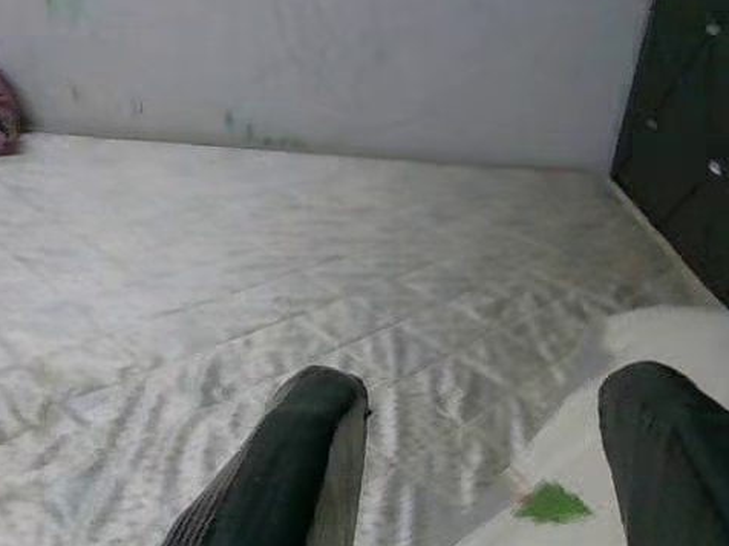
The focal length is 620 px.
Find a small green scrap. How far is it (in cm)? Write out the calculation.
Position in the image: (556, 503)
Edge pixels: (521, 503), (585, 503)
Size in pixels = 585 − 521 = 64 px
Real size ≈ 4.3 cm
Distance from the camera = focal length × real size ÷ size in pixels = 620 × 4.3 ÷ 64 = 41.7 cm
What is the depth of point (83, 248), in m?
0.918
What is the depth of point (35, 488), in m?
0.557
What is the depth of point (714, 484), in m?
0.068
